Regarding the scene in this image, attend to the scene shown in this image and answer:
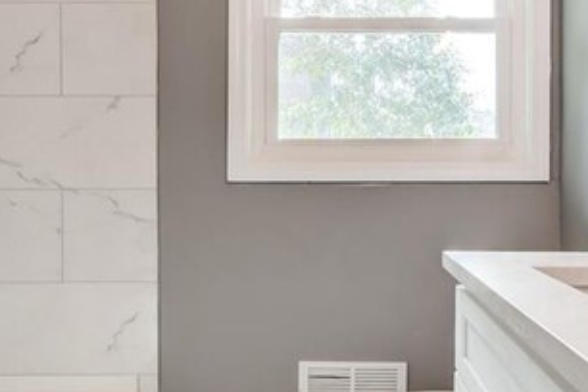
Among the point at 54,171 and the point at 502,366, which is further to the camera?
the point at 54,171

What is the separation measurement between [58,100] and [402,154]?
113 centimetres

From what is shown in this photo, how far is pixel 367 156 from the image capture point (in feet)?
7.44

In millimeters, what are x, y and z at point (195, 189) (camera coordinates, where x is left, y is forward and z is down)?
(318, 2264, -20)

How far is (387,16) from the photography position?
2.31 metres

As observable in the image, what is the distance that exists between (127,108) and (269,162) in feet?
1.60

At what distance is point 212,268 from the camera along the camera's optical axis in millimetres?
2254

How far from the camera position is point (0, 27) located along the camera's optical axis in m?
2.32

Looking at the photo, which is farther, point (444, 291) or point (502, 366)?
point (444, 291)

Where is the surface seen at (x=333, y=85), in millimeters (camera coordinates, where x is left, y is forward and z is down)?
(-138, 2324, -375)

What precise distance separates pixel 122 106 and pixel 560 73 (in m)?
1.43

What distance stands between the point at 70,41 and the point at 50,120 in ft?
0.86

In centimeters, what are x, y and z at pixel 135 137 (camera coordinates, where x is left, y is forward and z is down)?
(51, 227, -19)

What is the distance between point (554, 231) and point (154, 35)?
1457 mm

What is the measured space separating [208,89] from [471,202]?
3.09 ft

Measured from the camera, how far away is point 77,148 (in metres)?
2.29

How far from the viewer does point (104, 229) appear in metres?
2.28

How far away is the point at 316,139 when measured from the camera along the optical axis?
2.31 metres

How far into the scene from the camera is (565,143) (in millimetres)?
2123

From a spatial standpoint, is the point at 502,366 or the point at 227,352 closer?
the point at 502,366

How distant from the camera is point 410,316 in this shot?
219 centimetres
